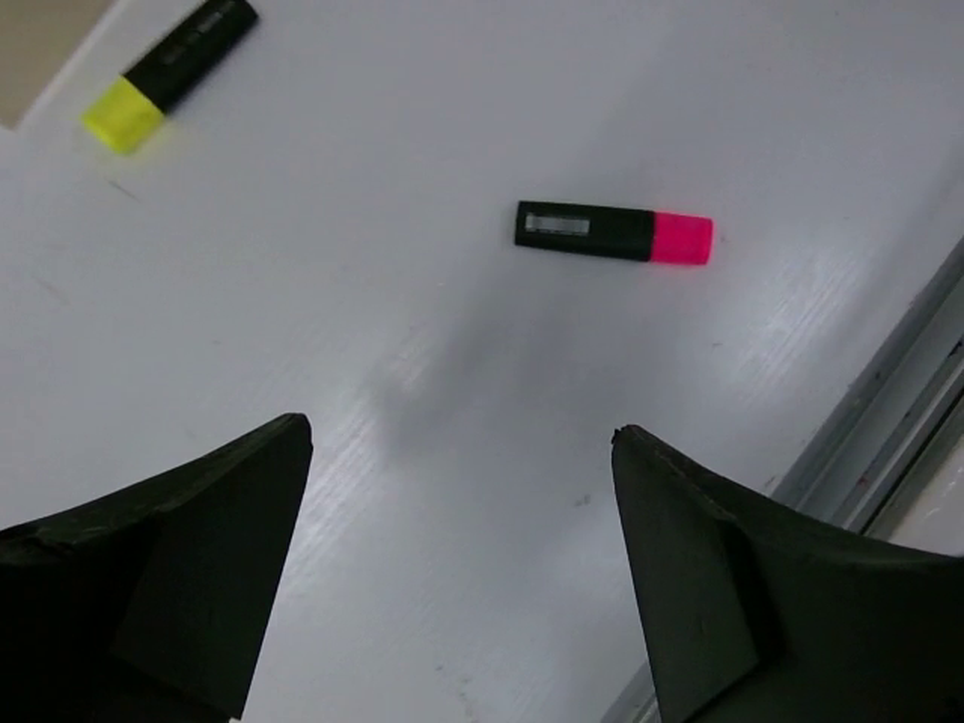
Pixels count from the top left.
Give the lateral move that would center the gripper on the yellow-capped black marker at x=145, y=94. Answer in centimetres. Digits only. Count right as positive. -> -16.7
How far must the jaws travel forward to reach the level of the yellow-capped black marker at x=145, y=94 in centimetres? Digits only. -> 21.2
